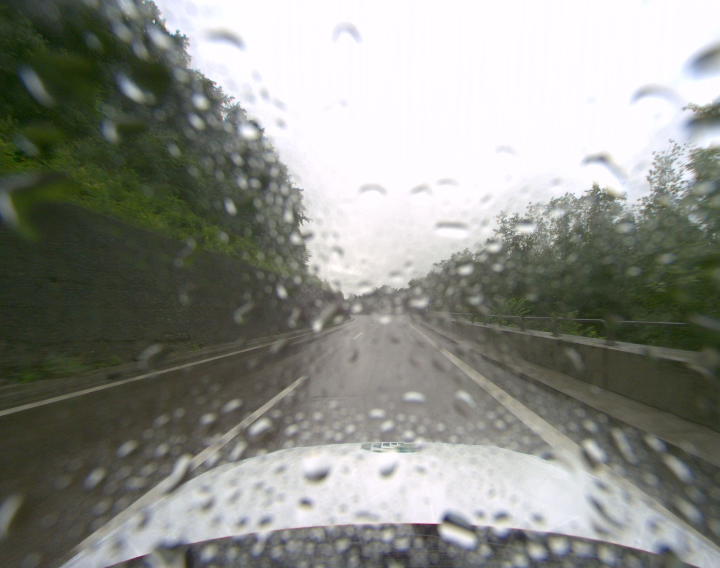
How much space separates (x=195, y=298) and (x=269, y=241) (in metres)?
63.7

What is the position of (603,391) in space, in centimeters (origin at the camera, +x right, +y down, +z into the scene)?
(385, 168, 521)

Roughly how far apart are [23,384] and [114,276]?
4401mm

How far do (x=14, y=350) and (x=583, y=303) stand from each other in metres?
21.6

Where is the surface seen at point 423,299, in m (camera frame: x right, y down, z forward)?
(7.07, 1.78, 38.28)

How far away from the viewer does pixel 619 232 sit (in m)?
17.4

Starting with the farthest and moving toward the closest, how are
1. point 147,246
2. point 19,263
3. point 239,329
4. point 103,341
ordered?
point 239,329
point 147,246
point 103,341
point 19,263

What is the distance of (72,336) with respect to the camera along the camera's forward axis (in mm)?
9122

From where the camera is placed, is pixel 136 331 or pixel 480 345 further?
pixel 480 345

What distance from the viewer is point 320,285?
161ft

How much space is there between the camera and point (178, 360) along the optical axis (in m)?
11.7

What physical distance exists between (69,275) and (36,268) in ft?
2.71

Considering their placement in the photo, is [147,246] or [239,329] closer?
[147,246]

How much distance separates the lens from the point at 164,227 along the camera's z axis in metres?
16.6

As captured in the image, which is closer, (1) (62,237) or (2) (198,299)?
(1) (62,237)

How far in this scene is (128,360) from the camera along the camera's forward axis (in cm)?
1063

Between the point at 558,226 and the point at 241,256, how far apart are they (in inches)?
1619

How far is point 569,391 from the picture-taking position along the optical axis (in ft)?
17.8

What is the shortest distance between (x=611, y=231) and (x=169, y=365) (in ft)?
70.8

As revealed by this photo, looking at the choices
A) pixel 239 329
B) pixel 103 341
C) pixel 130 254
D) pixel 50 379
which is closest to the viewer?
pixel 50 379

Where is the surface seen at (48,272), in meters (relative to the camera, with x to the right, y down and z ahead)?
(-7.60, -0.24, 9.40)

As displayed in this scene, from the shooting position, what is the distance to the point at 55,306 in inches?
359

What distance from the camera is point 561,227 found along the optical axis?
4451 centimetres
